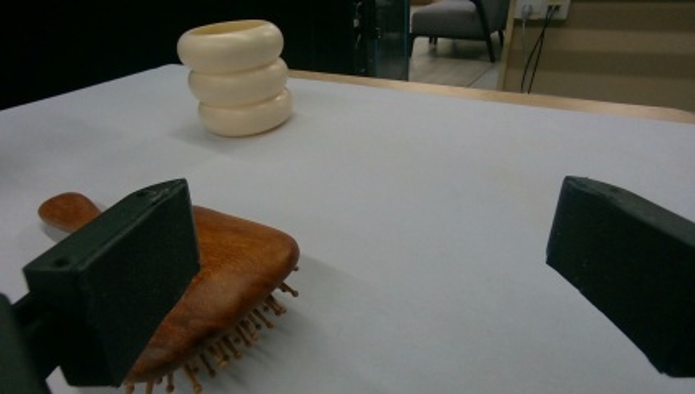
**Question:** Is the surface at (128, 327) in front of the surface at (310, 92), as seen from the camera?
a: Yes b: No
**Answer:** a

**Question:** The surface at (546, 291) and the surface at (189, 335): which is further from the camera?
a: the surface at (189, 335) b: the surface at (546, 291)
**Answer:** b

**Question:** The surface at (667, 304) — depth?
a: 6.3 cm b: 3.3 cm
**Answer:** a

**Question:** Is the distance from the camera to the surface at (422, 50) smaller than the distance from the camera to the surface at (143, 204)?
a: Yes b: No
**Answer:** b

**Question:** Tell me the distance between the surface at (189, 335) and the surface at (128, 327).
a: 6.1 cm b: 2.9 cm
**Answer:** a

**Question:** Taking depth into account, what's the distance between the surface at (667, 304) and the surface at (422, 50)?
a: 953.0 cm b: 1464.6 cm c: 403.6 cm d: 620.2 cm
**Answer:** c

